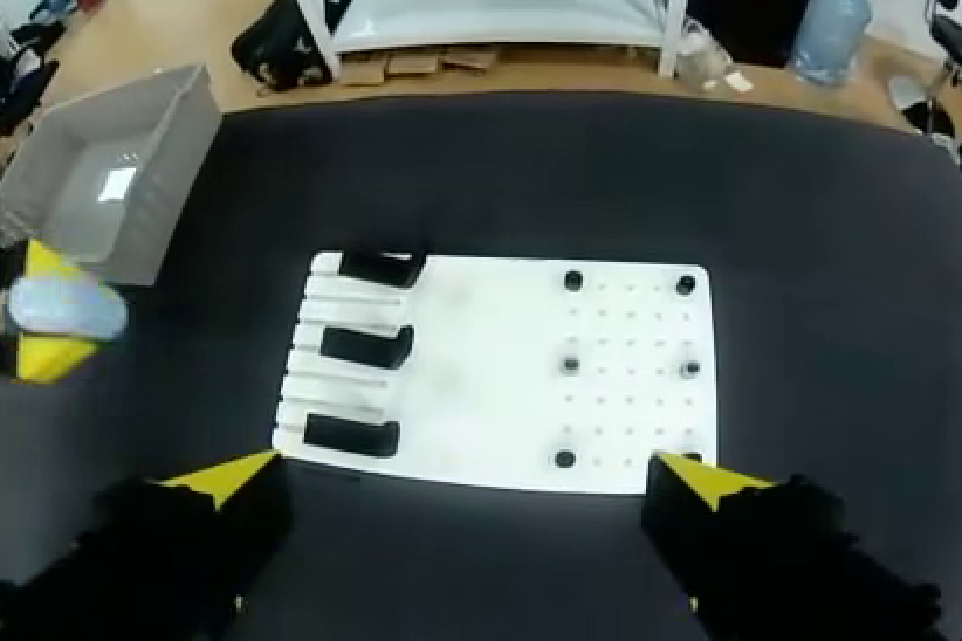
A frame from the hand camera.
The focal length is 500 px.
Measured side to side, is the board located at (488, 408) larger than 9.3 cm?
A) No
B) Yes

B

Between the board located at (488, 408) and the grey box located at (113, 167), which is further from where the shot was taken?
A) the grey box
B) the board

A

Find the distance between the case located at (71, 309) and the grey box located at (113, 167).
A) 12 cm
B) 24 cm
C) 50 cm
D) 103 cm

C

what depth is the case located at (71, 309) at
A) 21 cm
B) 32 cm
C) 14 cm

C

